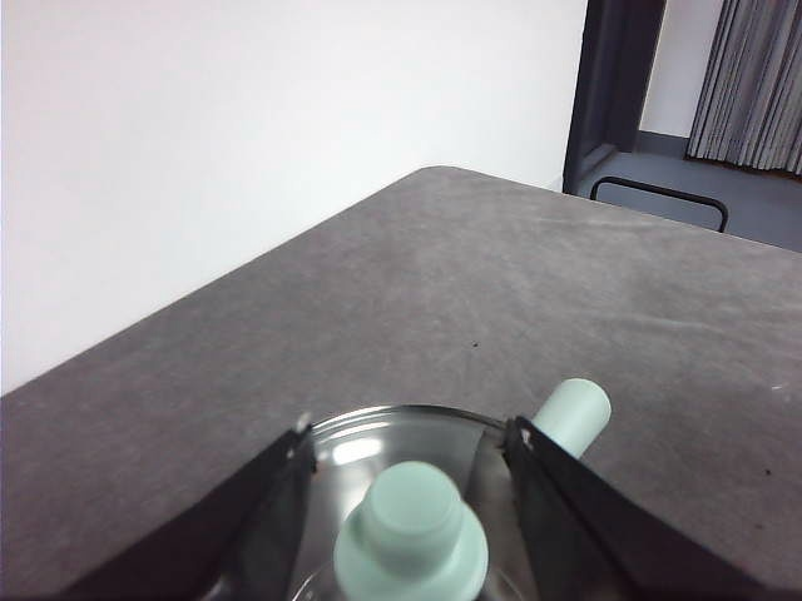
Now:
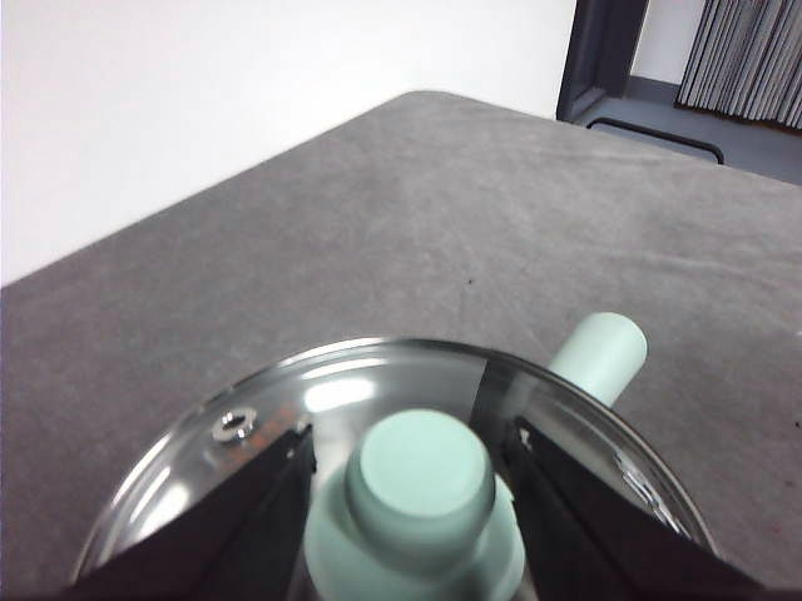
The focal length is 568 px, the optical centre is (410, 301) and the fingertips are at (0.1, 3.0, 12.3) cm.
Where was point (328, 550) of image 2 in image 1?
[352, 563]
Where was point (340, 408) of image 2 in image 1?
[360, 464]
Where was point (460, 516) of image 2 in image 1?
[440, 534]
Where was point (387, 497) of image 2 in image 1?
[389, 522]
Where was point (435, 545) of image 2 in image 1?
[422, 554]
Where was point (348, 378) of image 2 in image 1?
[366, 437]
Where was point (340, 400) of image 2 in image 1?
[360, 457]
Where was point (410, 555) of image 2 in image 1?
[405, 561]
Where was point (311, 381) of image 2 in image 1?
[337, 440]
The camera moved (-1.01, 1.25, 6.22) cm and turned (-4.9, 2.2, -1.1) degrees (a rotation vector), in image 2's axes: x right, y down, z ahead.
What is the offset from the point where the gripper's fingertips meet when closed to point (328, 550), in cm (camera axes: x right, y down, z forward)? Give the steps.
Match in image 1: (352, 563)
Lens distortion: small
With the camera's turn undone = (352, 563) rotated by (4.9, -2.2, 1.1) degrees = (328, 506)
Parallax in y = 506 − 550 = -44 px
Pixels from centre = 506 − 301 = 205 px
Depth = (focal length × move down − pixels from centre × move ahead) ÷ parallax = (568 × 1.25 − 205 × 6.22) ÷ (-44) = (710 − 1275.1) ÷ (-44) = -565.1 ÷ (-44) = 12.8 cm
Right of the camera = (x − centre x) × depth ÷ focal length = (328 − 410) × 12.8 ÷ 568 = -1.8 cm
Down from the camera = (y − centre y) × depth ÷ focal length = (550 − 301) × 12.8 ÷ 568 = 5.6 cm
Offset = (right, down, depth) − fingertips = (-1.8, 5.6, 12.8) − (0.1, 3.0, 12.3) = (-1.9, 2.6, 0.5) cm
Would closing now pinch that exact spot? no
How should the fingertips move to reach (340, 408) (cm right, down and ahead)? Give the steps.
Match in image 1: (360, 464)
Lens distortion: small
With the camera's turn undone = (360, 464) rotated by (4.9, -2.2, 1.1) degrees = (337, 412)
Parallax in y = 412 − 408 = 4 px, too small to triangulate
Depth ≈ 18.8 cm
Right of the camera = (x − centre x) × depth ÷ focal length = (340 − 410) × 18.8 ÷ 568 = -2.3 cm
Down from the camera = (y − centre y) × depth ÷ focal length = (408 − 301) × 18.8 ÷ 568 = 3.5 cm
Offset = (right, down, depth) − fingertips = (-2.3, 3.5, 18.8) − (0.1, 3.0, 12.3) = (-2.4, 0.5, 6.5) cm
Would closing now pinch that exact spot? no
